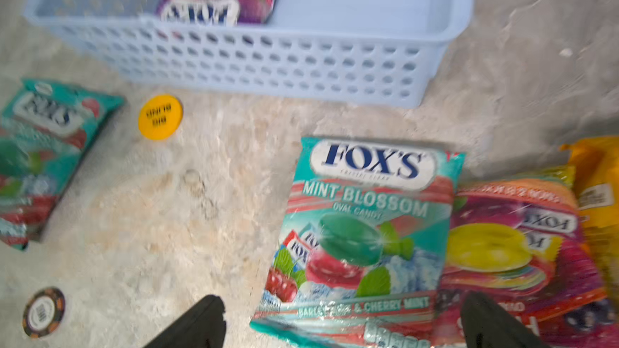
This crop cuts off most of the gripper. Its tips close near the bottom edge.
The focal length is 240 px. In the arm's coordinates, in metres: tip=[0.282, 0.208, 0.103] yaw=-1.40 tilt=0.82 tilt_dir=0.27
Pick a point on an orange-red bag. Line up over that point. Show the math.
Orange-red bag: at (510, 242)
Where the gripper would land: (349, 321)
Offset right in the image ≈ 0.111 m
Offset up in the image ≈ 0.049 m
Image right, in the arm's axes = (cos(yaw), sin(yaw)) = (cos(-1.40), sin(-1.40)) = (0.170, -0.985)
Image up, in the arm's axes = (-sin(yaw), cos(yaw)) = (0.985, 0.170)
Move = offset right × image right + offset up × image up = 0.111 × (0.170, -0.985) + 0.049 × (0.985, 0.170) = (0.067, -0.101) m
Goal = tip + move = (0.282, 0.208) + (0.067, -0.101) = (0.349, 0.107) m
Distance to move = √(0.067² + (-0.101)²) = 0.121 m
Already lined up (within 0.02 m)? 0.121 ≥ 0.02, so no
